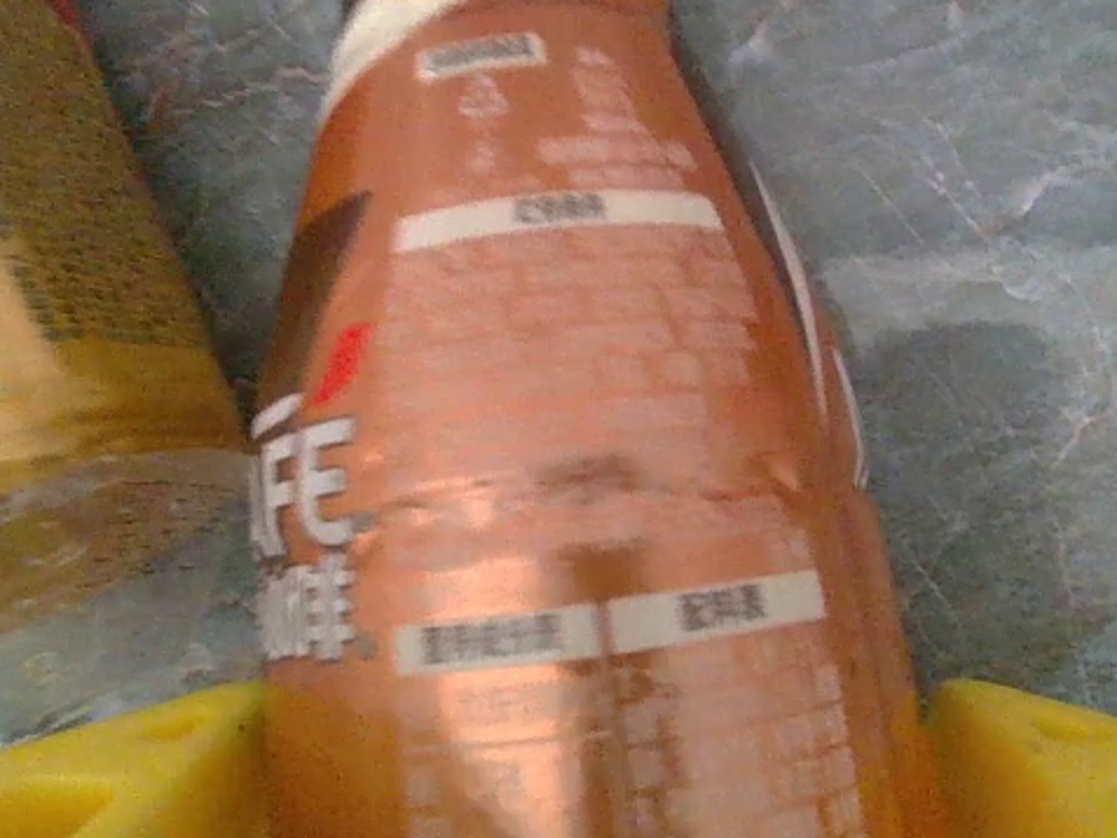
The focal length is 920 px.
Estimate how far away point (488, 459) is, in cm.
6.6
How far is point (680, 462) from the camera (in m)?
0.066
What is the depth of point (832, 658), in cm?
6.7
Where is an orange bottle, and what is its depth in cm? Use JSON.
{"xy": [591, 701], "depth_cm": 6.1}
